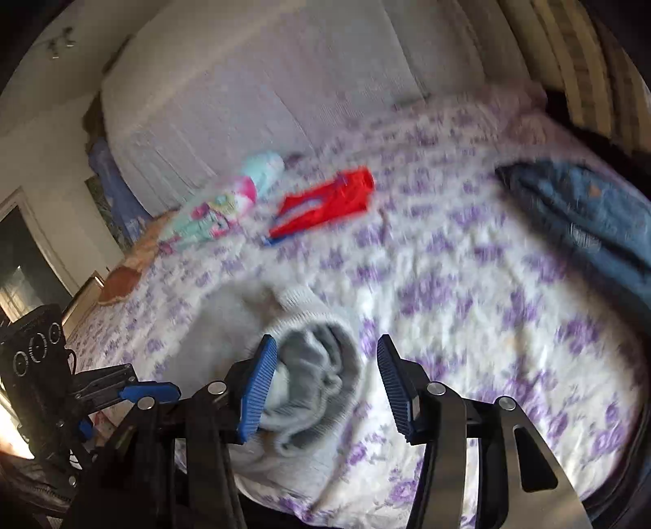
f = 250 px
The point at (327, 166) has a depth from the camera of 30 inches.
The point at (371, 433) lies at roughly 7 inches from the camera.
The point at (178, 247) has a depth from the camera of 31 inches.
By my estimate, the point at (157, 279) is 26 inches from the camera.
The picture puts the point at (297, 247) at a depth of 18 inches.
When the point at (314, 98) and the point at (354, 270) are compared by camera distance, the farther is the point at (314, 98).
